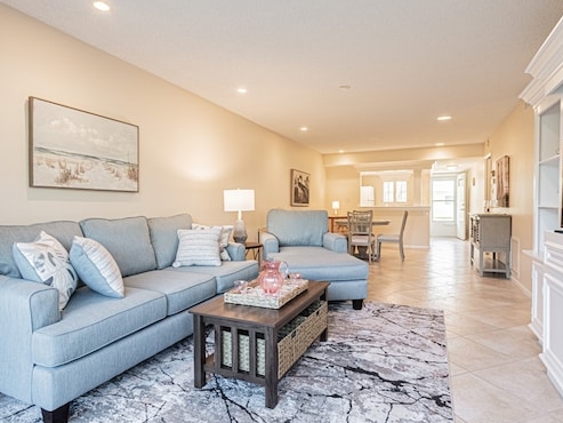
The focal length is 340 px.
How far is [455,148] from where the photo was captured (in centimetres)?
738

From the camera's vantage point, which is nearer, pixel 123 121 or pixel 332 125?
pixel 123 121

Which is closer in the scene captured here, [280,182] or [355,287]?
[355,287]

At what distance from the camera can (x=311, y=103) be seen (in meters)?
4.33

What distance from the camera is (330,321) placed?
304 cm

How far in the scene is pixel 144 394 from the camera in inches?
73.8

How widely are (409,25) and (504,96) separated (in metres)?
2.35

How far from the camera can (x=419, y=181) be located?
8.41 meters

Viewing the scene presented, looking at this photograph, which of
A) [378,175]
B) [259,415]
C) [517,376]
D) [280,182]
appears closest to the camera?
[259,415]

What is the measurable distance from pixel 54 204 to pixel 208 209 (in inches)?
74.9

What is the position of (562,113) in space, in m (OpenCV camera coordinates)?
(1.98, -0.69, 2.37)

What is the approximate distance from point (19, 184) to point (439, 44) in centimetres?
329

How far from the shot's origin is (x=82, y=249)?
2.04m

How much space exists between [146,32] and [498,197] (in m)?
5.47

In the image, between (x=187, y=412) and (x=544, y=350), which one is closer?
(x=187, y=412)

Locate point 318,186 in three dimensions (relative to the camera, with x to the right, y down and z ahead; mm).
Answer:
(924, -616, 8467)

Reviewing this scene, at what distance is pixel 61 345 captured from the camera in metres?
1.55

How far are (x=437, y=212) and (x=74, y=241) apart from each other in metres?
11.7

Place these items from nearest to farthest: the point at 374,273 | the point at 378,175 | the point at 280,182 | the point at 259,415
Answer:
1. the point at 259,415
2. the point at 374,273
3. the point at 280,182
4. the point at 378,175

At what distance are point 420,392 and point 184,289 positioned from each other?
63.7 inches

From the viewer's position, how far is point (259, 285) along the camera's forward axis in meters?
2.32

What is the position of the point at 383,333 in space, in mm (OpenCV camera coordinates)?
(833, 995, 2748)

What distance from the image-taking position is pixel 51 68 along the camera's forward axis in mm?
2519
